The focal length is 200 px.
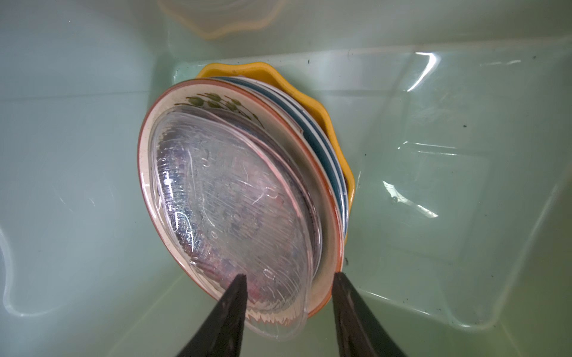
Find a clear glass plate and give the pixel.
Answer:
(231, 201)

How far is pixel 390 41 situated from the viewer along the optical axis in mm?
128

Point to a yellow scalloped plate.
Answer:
(263, 73)

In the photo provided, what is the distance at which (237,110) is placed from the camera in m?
0.121

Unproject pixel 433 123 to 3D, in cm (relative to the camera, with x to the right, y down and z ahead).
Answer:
(9.5, -2.9, 13.3)

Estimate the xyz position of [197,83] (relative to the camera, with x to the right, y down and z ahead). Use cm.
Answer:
(-5.4, -4.9, 11.9)

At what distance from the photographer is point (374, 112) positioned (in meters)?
0.145

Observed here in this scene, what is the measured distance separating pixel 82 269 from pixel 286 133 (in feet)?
0.681

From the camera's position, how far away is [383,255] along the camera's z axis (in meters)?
0.177

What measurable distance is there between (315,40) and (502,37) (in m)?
0.105

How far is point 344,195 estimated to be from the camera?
0.126m

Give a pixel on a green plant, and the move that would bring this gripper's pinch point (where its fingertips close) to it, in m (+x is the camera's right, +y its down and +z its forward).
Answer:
(216, 100), offset (-0.044, -0.091, 0.029)

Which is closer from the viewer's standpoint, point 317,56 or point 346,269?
point 317,56

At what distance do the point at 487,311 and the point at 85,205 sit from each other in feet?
1.089

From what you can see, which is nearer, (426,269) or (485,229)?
(485,229)

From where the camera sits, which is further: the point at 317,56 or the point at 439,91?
the point at 317,56

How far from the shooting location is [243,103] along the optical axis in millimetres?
112

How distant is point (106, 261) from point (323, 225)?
204 mm

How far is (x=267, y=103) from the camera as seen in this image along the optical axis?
0.105 m

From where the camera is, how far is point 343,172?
133 mm
